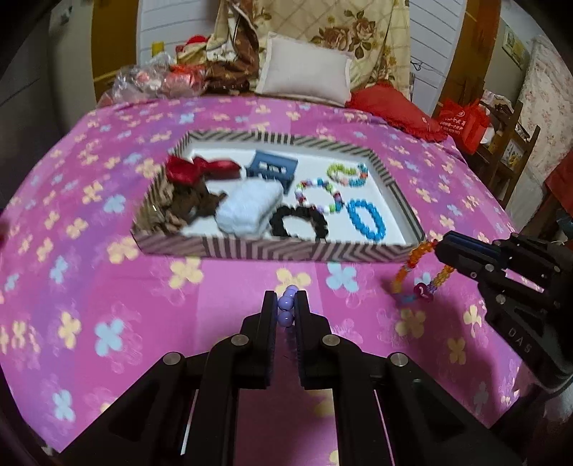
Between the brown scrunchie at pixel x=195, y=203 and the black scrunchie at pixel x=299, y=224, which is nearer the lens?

brown scrunchie

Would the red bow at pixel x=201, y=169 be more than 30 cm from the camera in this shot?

no

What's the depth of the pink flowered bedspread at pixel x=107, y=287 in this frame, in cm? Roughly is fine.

17

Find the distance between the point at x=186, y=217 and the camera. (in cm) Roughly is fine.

24

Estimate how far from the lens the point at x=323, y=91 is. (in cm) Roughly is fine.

75

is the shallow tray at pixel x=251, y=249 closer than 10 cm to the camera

no

